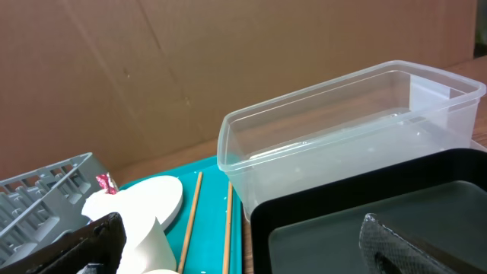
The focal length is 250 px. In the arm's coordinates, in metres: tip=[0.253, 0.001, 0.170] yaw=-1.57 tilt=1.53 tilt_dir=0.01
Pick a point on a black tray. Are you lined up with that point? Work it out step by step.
Black tray: pixel (455, 164)
Spot straight below the gripper: below the picture
Gap right in the picture: about 0.207 m
Gap up in the picture: about 0.171 m
Picture right, in the arm's axes = (cos(yaw), sin(yaw)) = (cos(-1.57), sin(-1.57)) = (0.001, -1.000)
Picture up, in the arm's axes = (-sin(yaw), cos(yaw)) = (1.000, 0.001)
Move = gap right * picture right + gap up * picture up = 0.207 * (0.001, -1.000) + 0.171 * (1.000, 0.001) = (0.171, -0.207) m
Target = tip + move = (0.253, 0.001) + (0.171, -0.207) = (0.424, -0.206) m
Length of the move = sqrt(0.171^2 + (-0.207)^2) = 0.268 m
Lined up (within 0.02 m)? 0.268 >= 0.02, so no
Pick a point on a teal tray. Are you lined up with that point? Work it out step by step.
Teal tray: pixel (205, 251)
Spot straight below the gripper: below the picture
Gap right in the picture: about -0.113 m
Gap up in the picture: about 0.153 m
Picture right, in the arm's axes = (cos(yaw), sin(yaw)) = (cos(-1.57), sin(-1.57)) = (0.001, -1.000)
Picture up, in the arm's axes = (-sin(yaw), cos(yaw)) = (1.000, 0.001)
Move = gap right * picture right + gap up * picture up = -0.113 * (0.001, -1.000) + 0.153 * (1.000, 0.001) = (0.153, 0.113) m
Target = tip + move = (0.253, 0.001) + (0.153, 0.113) = (0.406, 0.114) m
Length of the move = sqrt(0.153^2 + 0.113^2) = 0.190 m
Lined up (within 0.02 m)? 0.190 >= 0.02, so no
